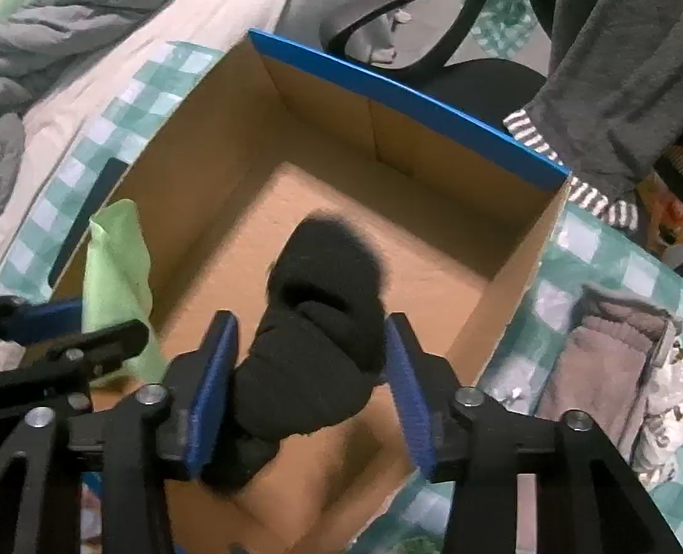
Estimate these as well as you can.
Q: Say which is more distant from the camera: the point at [339, 129] or the folded grey garment at [605, 360].
A: Probably the point at [339, 129].
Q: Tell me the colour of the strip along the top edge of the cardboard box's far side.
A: The strip along that edge is blue.
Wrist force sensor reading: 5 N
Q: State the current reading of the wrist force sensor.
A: 5 N
Q: Of the point at [258, 231] and the point at [558, 72], which has the smaller depth?
A: It looks like the point at [258, 231] is nearer.
Q: i need the depth for the point at [162, 184]
(in m) Roughly is fine.
A: It's roughly 0.24 m from the lens.
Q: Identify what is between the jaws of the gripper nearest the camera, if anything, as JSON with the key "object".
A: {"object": "bundled black cloth"}
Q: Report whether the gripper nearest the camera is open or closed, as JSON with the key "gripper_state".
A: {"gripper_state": "open"}
